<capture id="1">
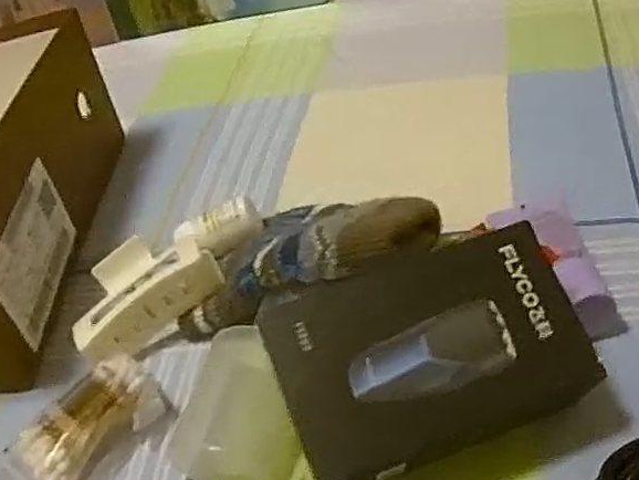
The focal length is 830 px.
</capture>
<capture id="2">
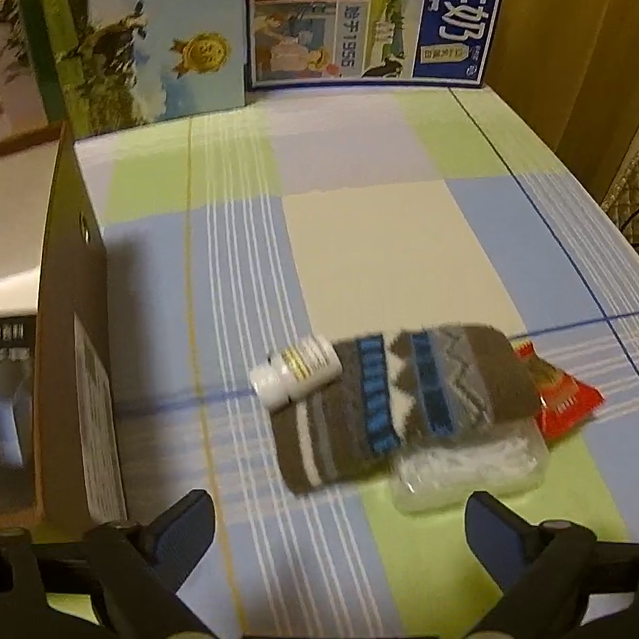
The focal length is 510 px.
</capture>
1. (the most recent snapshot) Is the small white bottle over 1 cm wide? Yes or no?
Yes.
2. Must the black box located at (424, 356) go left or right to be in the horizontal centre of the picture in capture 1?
Left.
